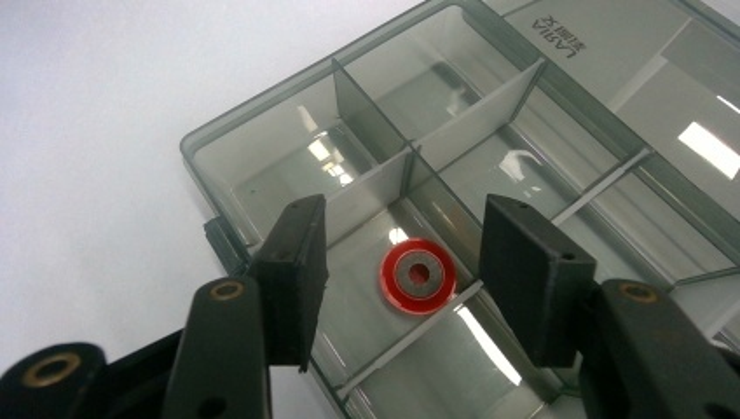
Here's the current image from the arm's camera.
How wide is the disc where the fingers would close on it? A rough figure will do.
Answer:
3cm
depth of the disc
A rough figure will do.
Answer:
15cm
